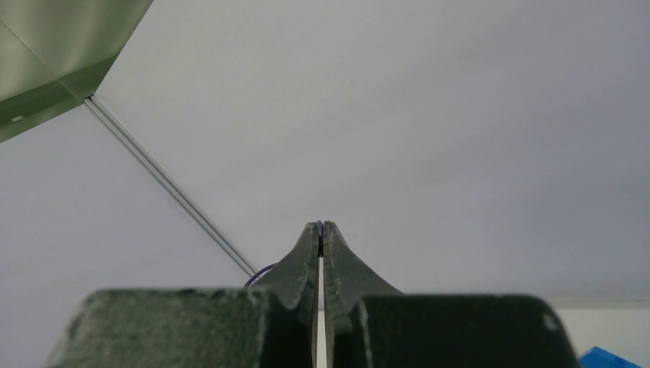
Please report the distance between the lens and the surface at 73,258. Answer in a sentence.
=> The range from the camera to the surface at 73,258 is 83 cm.
Distance of the surface at 24,113 from the lens? Answer in a sentence.
=> From where the picture was taken, the surface at 24,113 is about 259 cm away.
More than 20 cm between the camera and the surface at 476,15? (Y/N)
=> Y
90 cm — is the surface at 574,114 closer than that to the camera? (Y/N)
=> Y
how far is the surface at 574,114 from the surface at 251,72 in real life
Answer in a sentence.
=> Taking depth into account, the surface at 251,72 and the surface at 574,114 are 56 cm apart.
Tell me the distance from the camera to the surface at 251,72. Answer in a sentence.
=> Seen from the camera, the surface at 251,72 lies at a depth of 67 cm.
How far is the surface at 219,17 from where the picture was taken? Answer in a sentence.
=> The photo places the surface at 219,17 at a depth of 62 cm.
